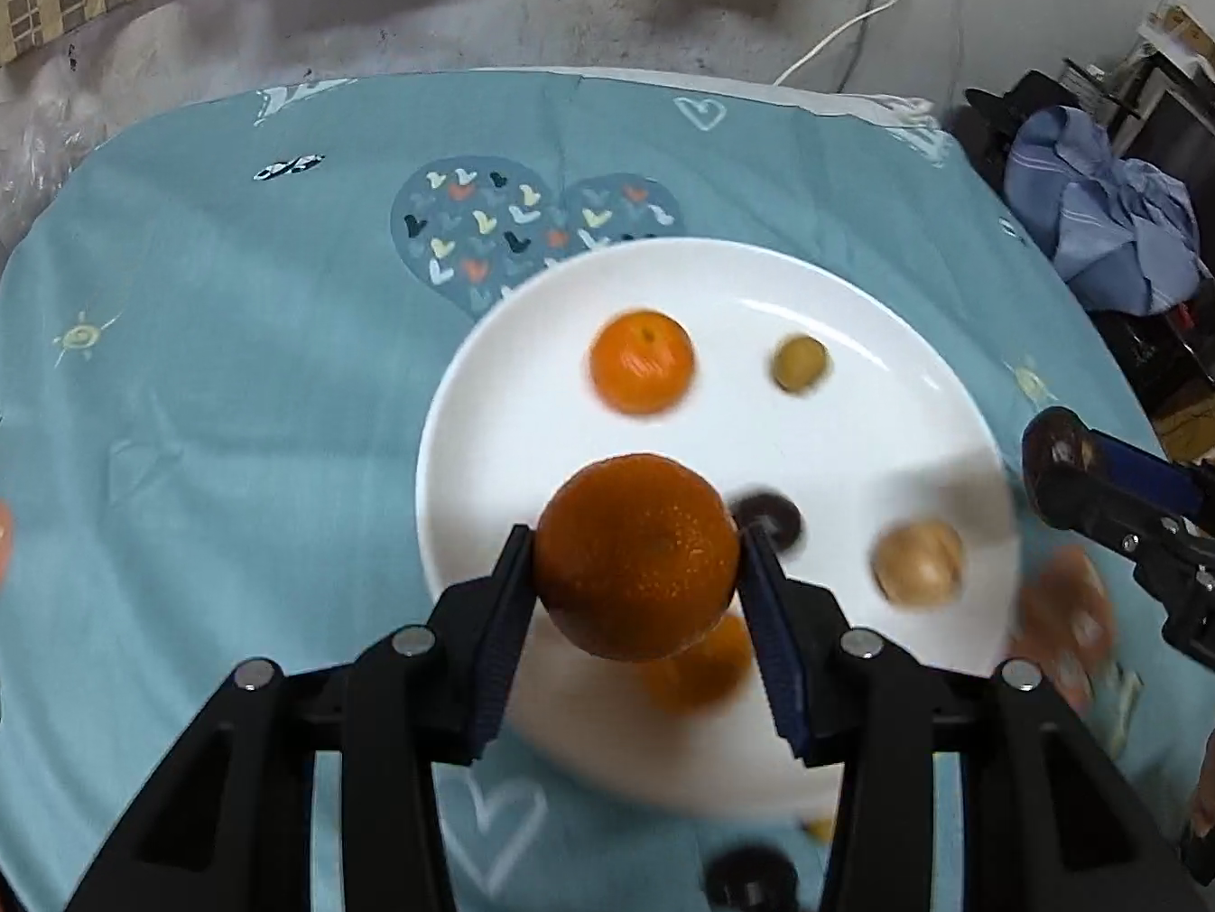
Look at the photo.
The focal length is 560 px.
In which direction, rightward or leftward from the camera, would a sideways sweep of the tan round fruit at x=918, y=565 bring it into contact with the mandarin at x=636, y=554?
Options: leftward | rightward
leftward

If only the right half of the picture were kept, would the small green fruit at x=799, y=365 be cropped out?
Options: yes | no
no

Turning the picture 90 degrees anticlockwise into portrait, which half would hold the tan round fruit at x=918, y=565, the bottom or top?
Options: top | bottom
top

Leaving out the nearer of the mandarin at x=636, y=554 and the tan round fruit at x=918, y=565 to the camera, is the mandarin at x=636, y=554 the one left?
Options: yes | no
no

